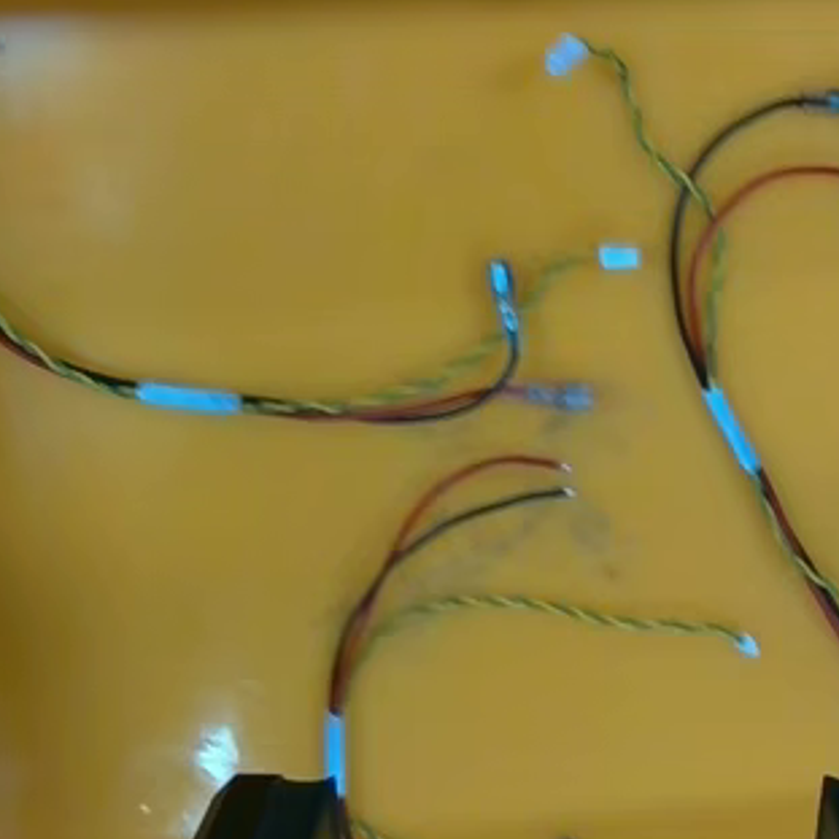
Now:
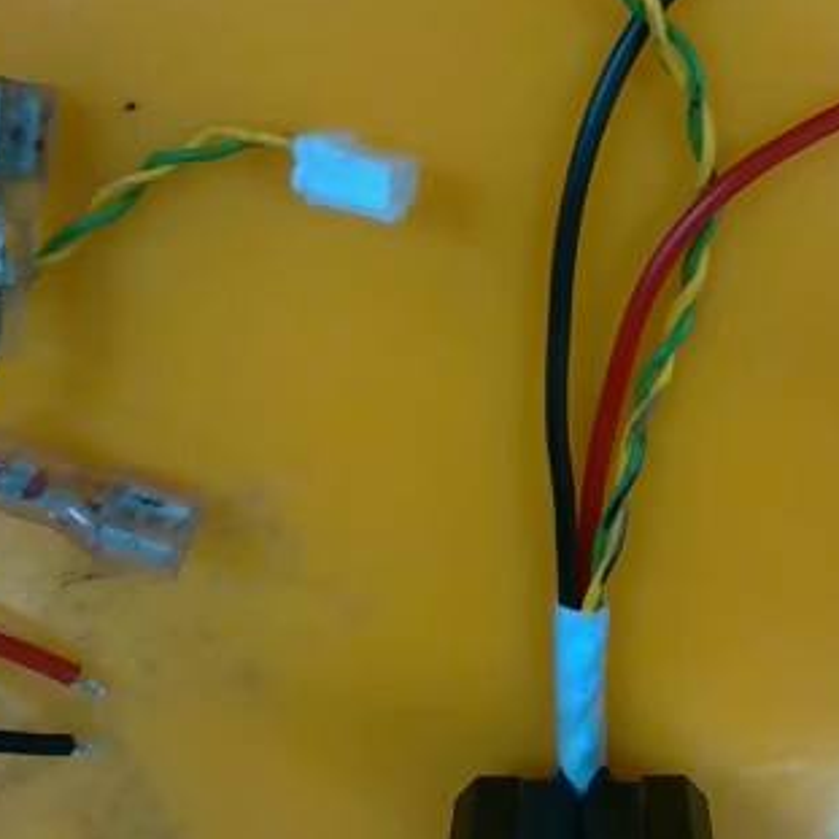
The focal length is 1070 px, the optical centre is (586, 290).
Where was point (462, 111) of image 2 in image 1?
[642, 229]
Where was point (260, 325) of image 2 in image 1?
[594, 318]
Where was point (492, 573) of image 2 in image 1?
[694, 381]
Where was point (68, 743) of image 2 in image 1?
[561, 491]
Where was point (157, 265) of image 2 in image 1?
[556, 309]
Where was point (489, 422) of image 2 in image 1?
[679, 328]
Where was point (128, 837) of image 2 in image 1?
[590, 524]
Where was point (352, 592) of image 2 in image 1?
[648, 403]
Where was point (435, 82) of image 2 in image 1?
[631, 222]
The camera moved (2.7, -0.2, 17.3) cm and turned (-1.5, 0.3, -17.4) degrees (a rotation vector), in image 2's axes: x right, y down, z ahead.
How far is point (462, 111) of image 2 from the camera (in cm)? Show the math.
Same point in image 1: (642, 229)
Lens distortion: small
Without the rotation = (642, 229) rotated by (1.5, -0.3, 17.4) degrees = (656, 220)
Parallax in x = 656 − 462 = 194 px
Pixels from centre = 656 − 586 = 70 px
Depth = (focal length × move right − pixels from centre × move ahead) ÷ parallax = (1070 × 2.7 − 70 × 17.3) ÷ 194 = (2889 − 1211) ÷ 194 = 1678 ÷ 194 = 8.6 cm
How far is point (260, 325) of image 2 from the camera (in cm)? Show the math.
Same point in image 1: (594, 318)
Lens distortion: small
Without the rotation = (594, 318) rotated by (1.5, -0.3, 17.4) degrees = (584, 291)
Parallax in x = 584 − 260 = 324 px
Pixels from centre = 584 − 586 = -2 px
Depth = (focal length × move right − pixels from centre × move ahead) ÷ parallax = (1070 × 2.7 − (-2) × 17.3) ÷ 324 = (2889 − (-34.6)) ÷ 324 = 2923.6 ÷ 324 = 9.0 cm
